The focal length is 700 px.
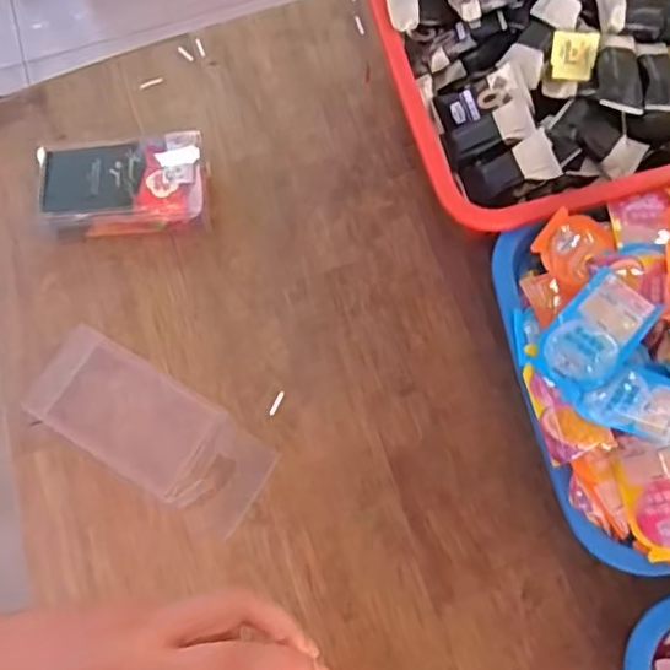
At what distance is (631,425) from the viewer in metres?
0.459

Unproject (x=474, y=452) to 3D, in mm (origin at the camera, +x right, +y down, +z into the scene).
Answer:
(115, 97, 574)

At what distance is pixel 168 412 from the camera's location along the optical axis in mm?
564

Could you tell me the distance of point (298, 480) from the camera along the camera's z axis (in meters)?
0.576

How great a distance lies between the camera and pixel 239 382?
59.6 centimetres

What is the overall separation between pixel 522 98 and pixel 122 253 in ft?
1.215

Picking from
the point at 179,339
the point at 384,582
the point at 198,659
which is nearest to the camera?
the point at 198,659

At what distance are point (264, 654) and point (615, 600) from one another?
0.375m

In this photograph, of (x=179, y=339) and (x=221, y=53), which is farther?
(x=221, y=53)

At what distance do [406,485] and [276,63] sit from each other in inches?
16.88

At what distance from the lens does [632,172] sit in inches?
21.43

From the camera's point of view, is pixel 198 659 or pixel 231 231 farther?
pixel 231 231

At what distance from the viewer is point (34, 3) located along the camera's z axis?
68.06 inches

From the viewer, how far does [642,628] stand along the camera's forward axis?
0.451 metres

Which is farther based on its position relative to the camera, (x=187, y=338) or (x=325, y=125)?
(x=325, y=125)

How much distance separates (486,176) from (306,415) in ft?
0.806

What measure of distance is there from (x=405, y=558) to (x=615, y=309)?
0.817ft

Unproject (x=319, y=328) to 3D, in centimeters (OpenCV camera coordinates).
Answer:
(-1.3, -0.6, 61.2)

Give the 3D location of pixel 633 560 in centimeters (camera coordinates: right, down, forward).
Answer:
(19.7, 14.8, 45.9)

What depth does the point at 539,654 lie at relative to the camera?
1.745ft

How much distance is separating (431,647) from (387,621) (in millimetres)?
39

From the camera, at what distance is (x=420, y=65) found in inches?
23.36

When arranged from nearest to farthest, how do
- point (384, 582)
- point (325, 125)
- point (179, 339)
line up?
point (384, 582) → point (179, 339) → point (325, 125)
